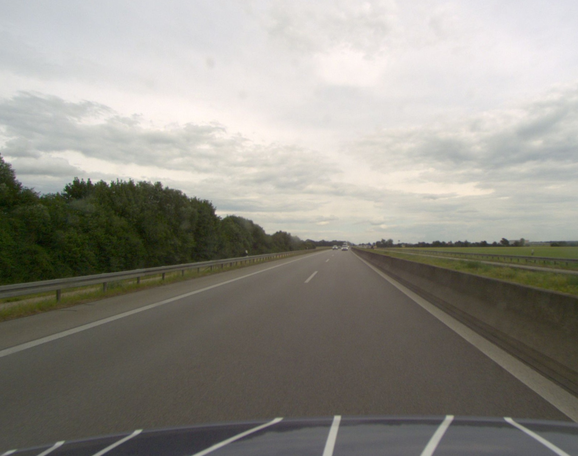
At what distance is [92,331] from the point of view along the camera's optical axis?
764 centimetres

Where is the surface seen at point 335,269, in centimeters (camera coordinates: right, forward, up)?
(337, 2258, -287)

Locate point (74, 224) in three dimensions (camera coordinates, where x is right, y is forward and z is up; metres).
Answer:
(-26.10, 46.10, 0.16)

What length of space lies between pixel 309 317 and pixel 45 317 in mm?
6981

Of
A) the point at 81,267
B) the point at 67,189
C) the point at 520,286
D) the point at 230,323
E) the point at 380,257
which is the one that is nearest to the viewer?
the point at 520,286

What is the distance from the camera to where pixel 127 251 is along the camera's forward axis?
49.7m

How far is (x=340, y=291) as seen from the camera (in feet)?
38.2

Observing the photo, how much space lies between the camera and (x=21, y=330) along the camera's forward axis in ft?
26.6

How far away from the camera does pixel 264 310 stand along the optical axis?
890cm

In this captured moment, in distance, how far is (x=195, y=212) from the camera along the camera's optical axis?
222 feet

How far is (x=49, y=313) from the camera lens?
32.6 ft

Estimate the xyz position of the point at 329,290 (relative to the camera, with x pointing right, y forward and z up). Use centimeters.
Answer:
(153, 1190, -230)

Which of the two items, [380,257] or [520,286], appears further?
[380,257]

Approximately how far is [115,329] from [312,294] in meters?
5.72

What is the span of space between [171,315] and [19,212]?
4119cm

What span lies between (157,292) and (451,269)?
10998 mm

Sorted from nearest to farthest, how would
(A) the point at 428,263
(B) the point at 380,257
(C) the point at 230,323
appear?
(C) the point at 230,323 < (A) the point at 428,263 < (B) the point at 380,257

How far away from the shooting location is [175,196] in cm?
6412

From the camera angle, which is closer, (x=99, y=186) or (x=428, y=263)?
(x=428, y=263)

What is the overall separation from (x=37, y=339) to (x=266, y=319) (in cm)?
433

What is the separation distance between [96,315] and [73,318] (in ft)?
1.53

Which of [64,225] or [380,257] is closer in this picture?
[380,257]

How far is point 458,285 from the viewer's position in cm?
702
